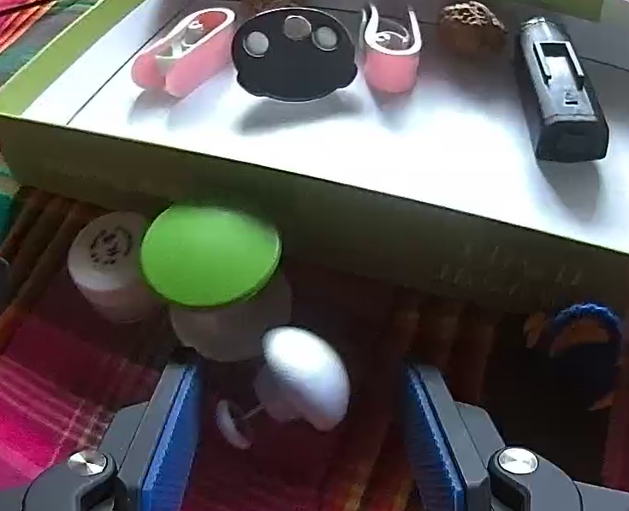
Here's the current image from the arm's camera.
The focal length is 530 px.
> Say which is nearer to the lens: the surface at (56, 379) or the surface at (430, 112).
surface at (56, 379)
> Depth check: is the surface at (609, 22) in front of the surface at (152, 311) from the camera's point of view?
no
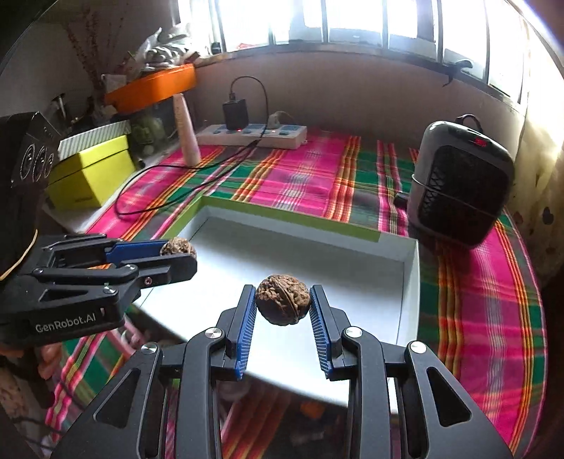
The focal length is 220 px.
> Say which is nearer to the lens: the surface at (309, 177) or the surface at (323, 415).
surface at (323, 415)
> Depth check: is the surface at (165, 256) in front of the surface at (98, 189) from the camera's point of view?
yes
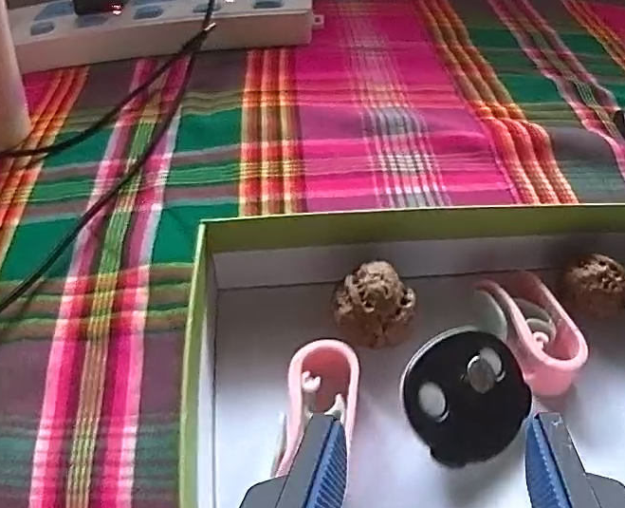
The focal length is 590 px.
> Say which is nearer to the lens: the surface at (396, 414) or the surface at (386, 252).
surface at (396, 414)
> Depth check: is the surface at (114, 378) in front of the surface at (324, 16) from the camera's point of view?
yes
